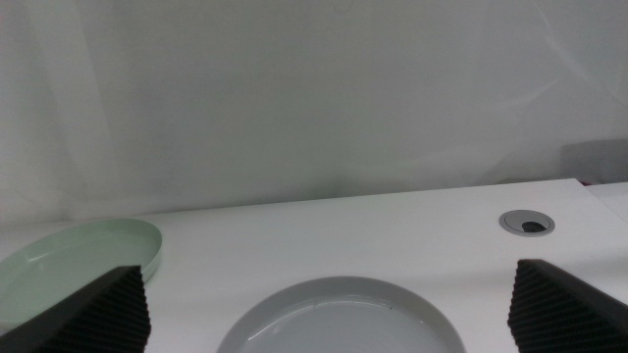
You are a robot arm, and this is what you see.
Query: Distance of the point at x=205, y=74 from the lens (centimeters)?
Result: 55.1
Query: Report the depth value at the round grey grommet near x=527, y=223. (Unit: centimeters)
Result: 49.8
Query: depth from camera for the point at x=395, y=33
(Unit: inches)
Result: 21.3
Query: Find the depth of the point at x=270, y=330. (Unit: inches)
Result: 14.6
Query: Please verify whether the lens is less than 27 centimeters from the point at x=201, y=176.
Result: Nope
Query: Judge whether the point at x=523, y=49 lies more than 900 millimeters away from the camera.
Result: Nope
